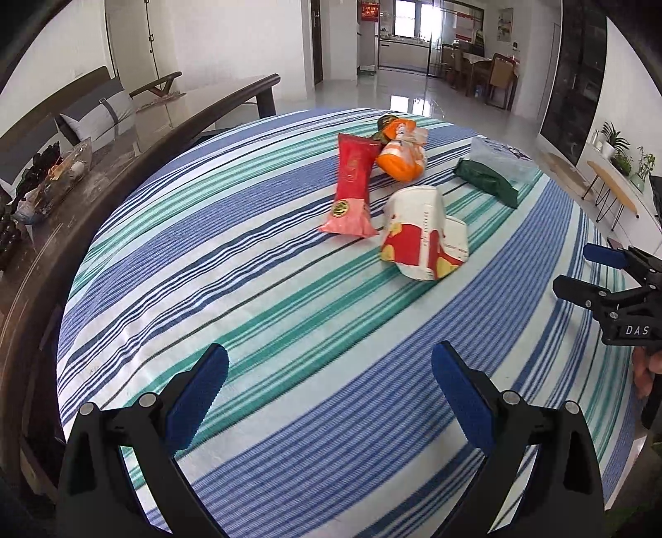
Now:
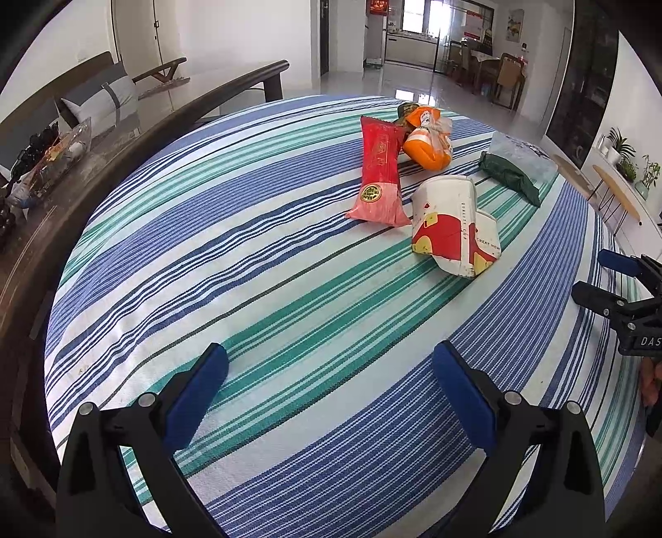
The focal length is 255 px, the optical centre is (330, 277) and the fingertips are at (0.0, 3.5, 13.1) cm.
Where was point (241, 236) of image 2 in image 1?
[229, 251]
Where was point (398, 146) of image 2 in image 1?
[370, 161]
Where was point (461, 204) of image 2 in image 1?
[424, 213]
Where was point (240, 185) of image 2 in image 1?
[230, 204]
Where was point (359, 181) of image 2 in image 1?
[334, 197]
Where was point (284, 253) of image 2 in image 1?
[265, 265]
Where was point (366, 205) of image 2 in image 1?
[336, 219]
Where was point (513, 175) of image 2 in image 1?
[489, 179]
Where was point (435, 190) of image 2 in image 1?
[401, 201]
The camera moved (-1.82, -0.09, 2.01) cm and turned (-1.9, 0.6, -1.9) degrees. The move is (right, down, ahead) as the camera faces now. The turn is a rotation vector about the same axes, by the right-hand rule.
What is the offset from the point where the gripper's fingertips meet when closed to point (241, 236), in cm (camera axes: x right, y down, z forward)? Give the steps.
Match in image 1: (229, 251)
Lens distortion: too large to triangulate
Estimated depth ≈ 15.8 cm
Right of the camera ≈ -5.9 cm
Down from the camera ≈ -2.7 cm
Offset = (right, down, depth) - fingertips = (-5.9, -2.7, 15.8) - (0.0, 3.5, 13.1) = (-5.9, -6.2, 2.7) cm
Between the fingers? no
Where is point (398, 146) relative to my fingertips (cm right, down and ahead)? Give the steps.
Match in image 1: (370, 161)
Lens distortion: too large to triangulate
Estimated depth ≈ 17.7 cm
Right of the camera ≈ 5.3 cm
Down from the camera ≈ -10.3 cm
Offset = (right, down, depth) - fingertips = (5.3, -10.3, 17.7) - (0.0, 3.5, 13.1) = (5.3, -13.8, 4.6) cm
Between the fingers? no
